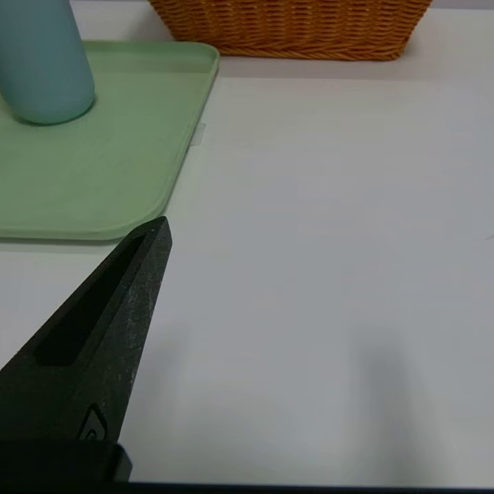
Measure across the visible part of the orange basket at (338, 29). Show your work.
Actual size ~ 22.9 cm
Edge pixels: (169, 30), (412, 30)
Size in pixels = 412 - 169 = 243 px
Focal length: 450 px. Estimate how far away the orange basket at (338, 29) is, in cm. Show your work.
Depth = focal length * actual size / size in pixels = 450 * 22.9 / 243 = 42.4 cm
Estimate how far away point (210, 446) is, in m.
0.18
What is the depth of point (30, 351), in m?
0.07
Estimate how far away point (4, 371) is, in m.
0.07
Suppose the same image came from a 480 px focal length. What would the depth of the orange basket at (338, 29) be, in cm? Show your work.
Depth = focal length * actual size / size in pixels = 480 * 22.9 / 243 = 45.2 cm
